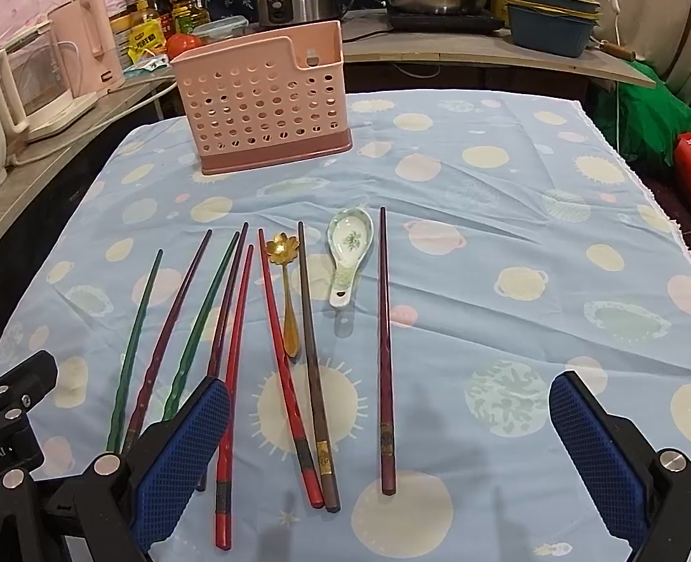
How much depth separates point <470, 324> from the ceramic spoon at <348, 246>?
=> 6.3 cm
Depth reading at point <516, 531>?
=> 15.7 cm
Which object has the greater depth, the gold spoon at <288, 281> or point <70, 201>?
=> point <70, 201>
